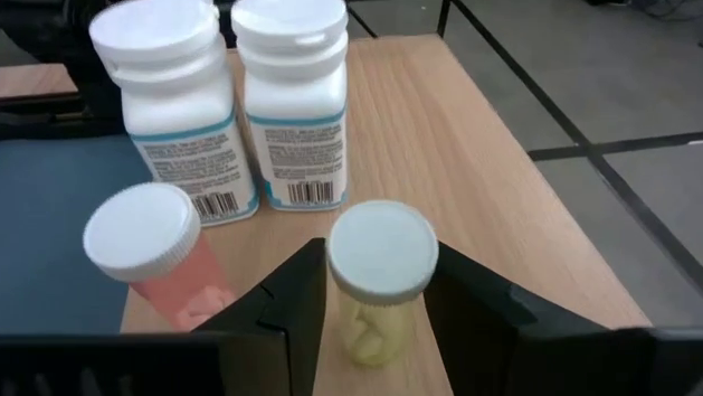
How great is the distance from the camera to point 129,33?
0.111m

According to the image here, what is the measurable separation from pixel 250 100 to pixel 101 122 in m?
0.394

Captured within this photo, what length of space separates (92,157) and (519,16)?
285.8cm

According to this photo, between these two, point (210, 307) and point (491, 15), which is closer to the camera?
point (210, 307)

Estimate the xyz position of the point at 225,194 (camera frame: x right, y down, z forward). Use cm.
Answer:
(-5.2, -0.2, 14.8)

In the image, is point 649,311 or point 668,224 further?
point 668,224

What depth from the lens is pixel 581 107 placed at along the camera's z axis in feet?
5.942

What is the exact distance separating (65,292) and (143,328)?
23.4 centimetres

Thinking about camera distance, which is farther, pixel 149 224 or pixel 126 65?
pixel 126 65

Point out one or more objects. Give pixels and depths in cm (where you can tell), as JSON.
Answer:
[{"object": "greenish bottle", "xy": [377, 321]}, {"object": "orange bottle", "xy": [149, 248], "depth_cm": 8.6}]

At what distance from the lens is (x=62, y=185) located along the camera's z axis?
37.7 centimetres

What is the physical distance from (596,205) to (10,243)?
1650 millimetres

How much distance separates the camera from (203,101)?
0.400 feet

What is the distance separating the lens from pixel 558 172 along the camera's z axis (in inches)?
59.45

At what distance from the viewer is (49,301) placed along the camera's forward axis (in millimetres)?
294

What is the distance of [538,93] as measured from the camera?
6.233 ft

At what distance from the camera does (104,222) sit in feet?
0.294

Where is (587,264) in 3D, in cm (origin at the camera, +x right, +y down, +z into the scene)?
(9.7, 2.7, 15.0)
